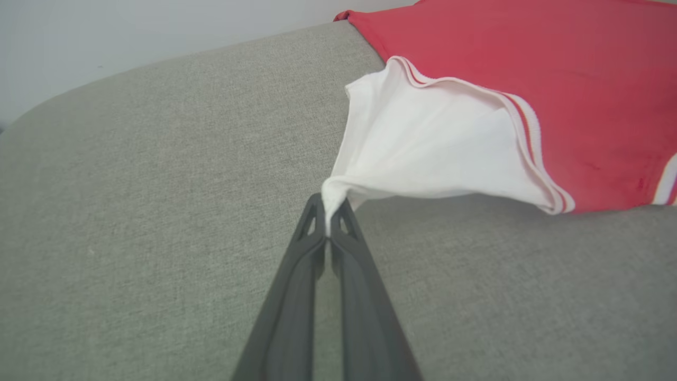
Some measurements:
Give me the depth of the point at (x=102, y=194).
Roughly 7 inches.

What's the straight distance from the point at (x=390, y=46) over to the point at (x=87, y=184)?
Roughly 11 inches.

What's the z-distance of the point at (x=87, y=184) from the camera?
Roughly 7 inches.

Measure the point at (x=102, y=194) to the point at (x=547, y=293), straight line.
Roughly 11 inches.

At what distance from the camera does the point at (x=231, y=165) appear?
Roughly 7 inches.

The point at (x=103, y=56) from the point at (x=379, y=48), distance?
Roughly 20 inches.

